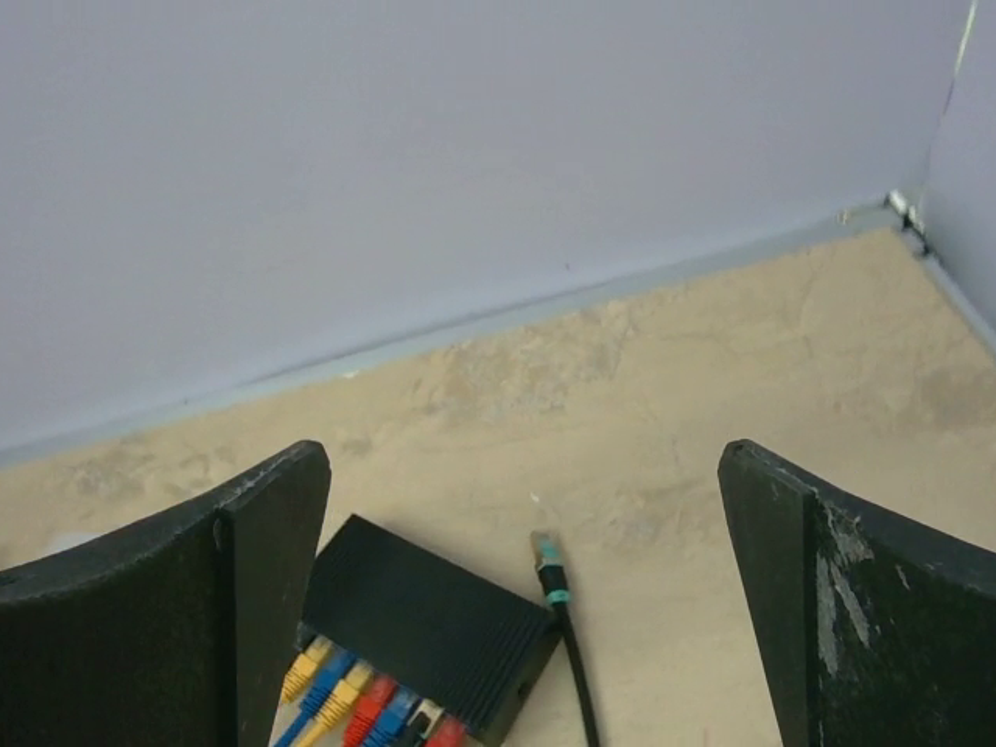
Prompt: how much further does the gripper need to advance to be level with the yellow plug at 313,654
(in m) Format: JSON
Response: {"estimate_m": 0.056}

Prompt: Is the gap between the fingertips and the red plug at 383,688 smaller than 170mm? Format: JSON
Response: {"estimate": false}

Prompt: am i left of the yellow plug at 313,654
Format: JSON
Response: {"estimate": false}

